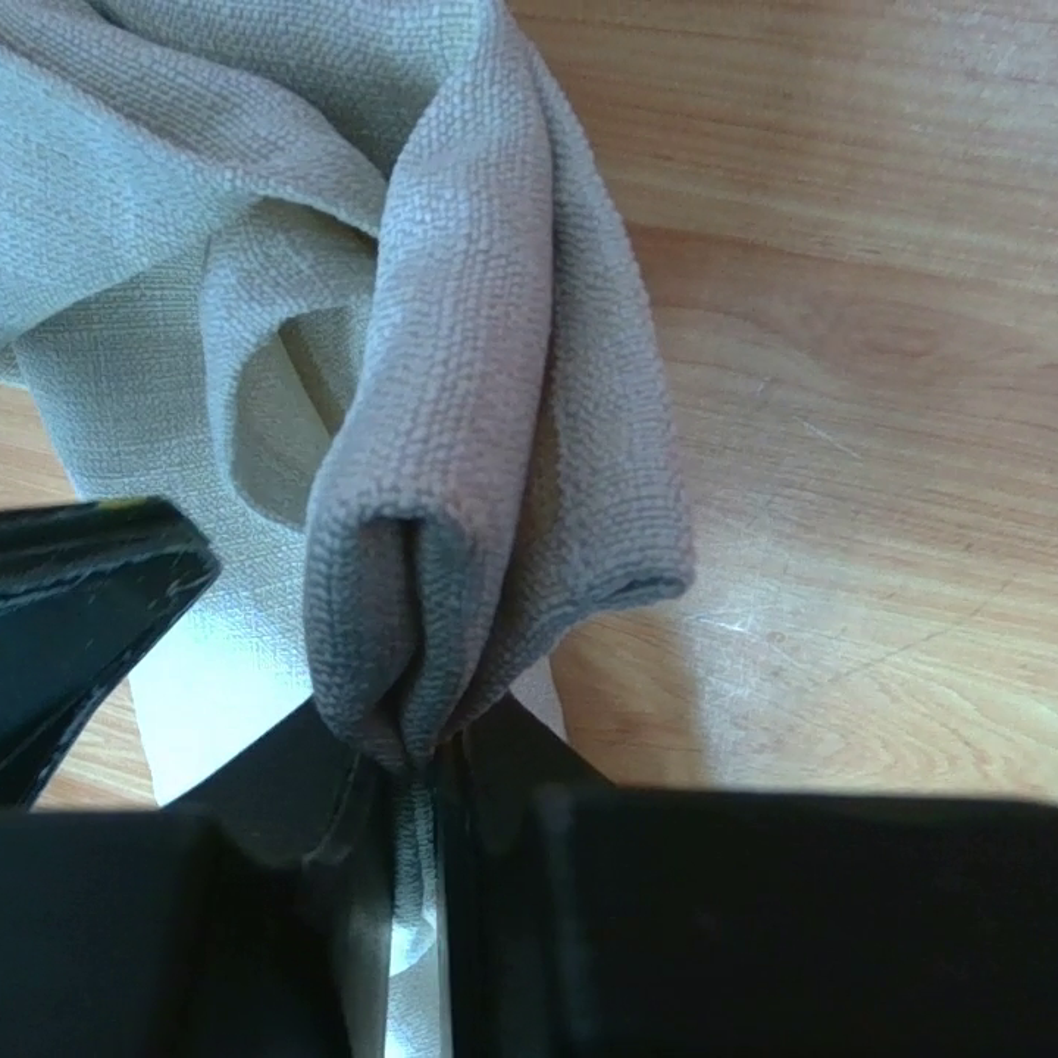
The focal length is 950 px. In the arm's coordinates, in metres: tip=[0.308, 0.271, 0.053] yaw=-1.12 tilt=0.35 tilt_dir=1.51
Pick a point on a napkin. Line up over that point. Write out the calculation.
Napkin: pixel (459, 376)
Spot straight below the gripper: (474, 492)
Error right in the image ≈ 0.014 m
Error up in the image ≈ 0.066 m
Image right, in the arm's axes = (cos(yaw), sin(yaw)) = (cos(-1.12), sin(-1.12)) = (0.436, -0.900)
Image up, in the arm's axes = (-sin(yaw), cos(yaw)) = (0.900, 0.436)
Move = error right × image right + error up × image up = 0.014 × (0.436, -0.900) + 0.066 × (0.900, 0.436) = (0.066, 0.016) m
New position = tip + move = (0.308, 0.271) + (0.066, 0.016) = (0.374, 0.287) m
Length of the move = √(0.066² + 0.016²) = 0.068 m
Lined up before moving (within 0.02 m)? 0.068 ≥ 0.02, so no
